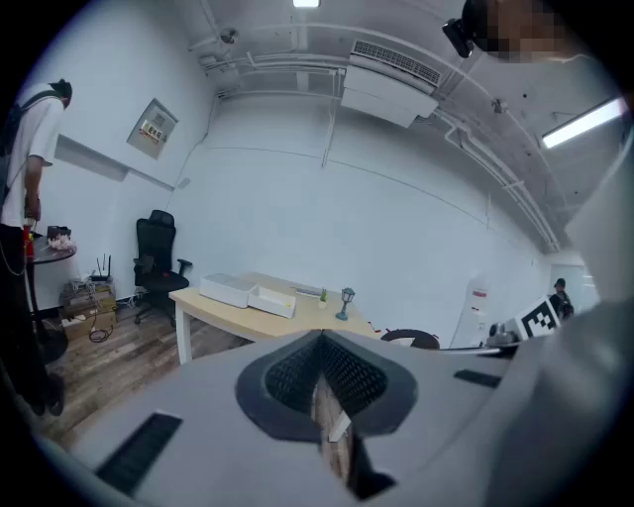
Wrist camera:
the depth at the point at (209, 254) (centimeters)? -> 146.8
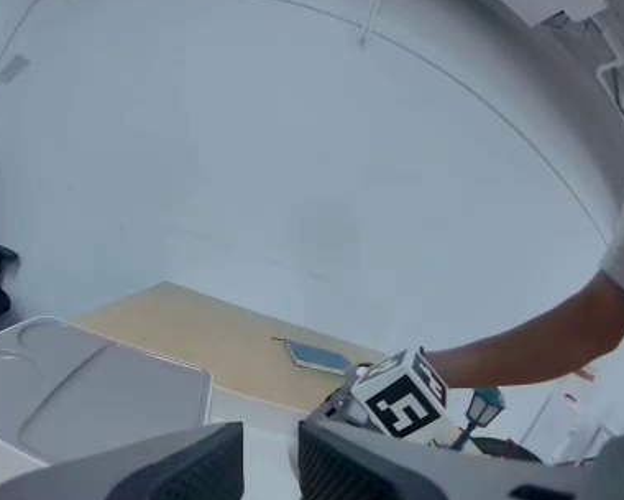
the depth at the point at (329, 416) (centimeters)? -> 23.8
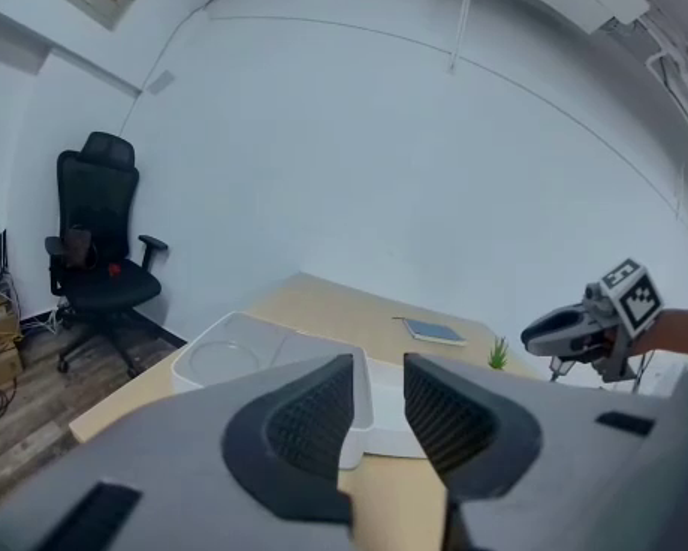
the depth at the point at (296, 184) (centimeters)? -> 101.8
